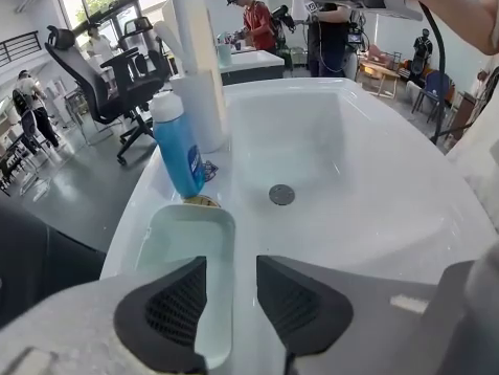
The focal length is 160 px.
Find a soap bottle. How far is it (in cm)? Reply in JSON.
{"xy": [174, 134], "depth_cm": 12.6}
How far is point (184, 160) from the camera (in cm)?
14.6
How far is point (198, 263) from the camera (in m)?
0.087
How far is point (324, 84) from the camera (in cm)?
35.2
